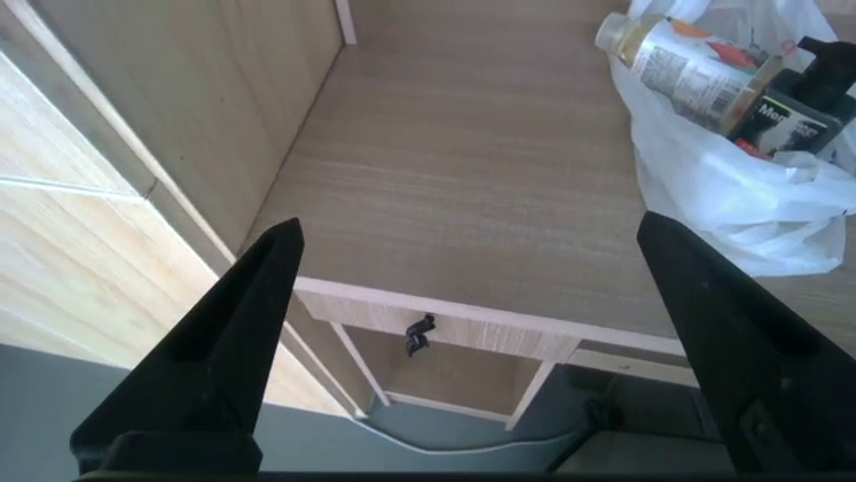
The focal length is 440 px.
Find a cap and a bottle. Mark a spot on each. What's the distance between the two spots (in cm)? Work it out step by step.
Cap: pixel (610, 32), depth ≈ 42.2 cm
Bottle: pixel (690, 66), depth ≈ 39.1 cm
Gap in the image plane ≈ 7.4 cm
Depth gap = 42.2 − 39.1 = 3.1 cm
Distance = √(gap in the image plane² + depth gap²) = √(7.4² + 3.1²) = 8.0 cm
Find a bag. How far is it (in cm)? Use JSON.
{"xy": [765, 208], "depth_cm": 28.7}
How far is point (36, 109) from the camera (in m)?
0.21
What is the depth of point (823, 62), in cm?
31.0
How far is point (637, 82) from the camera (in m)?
0.36
